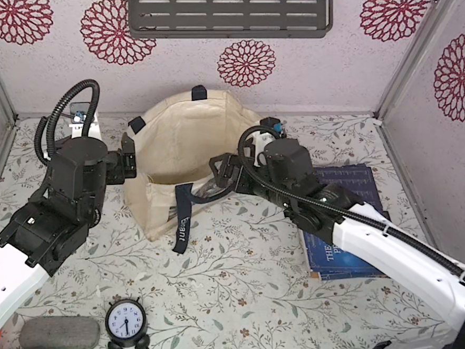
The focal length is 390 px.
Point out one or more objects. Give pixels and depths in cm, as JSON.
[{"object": "grey sponge block", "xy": [66, 334], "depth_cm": 79.2}, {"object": "black analog alarm clock", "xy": [125, 319], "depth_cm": 81.7}]
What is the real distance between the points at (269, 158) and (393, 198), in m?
0.625
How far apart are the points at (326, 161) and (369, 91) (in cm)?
28.9
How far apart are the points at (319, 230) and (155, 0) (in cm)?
67.6
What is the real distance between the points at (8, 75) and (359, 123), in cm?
107.5
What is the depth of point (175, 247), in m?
0.937
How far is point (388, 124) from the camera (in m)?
1.276
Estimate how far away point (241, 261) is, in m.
0.932
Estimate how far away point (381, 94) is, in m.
1.228
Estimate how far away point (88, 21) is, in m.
1.029
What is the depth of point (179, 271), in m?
0.914
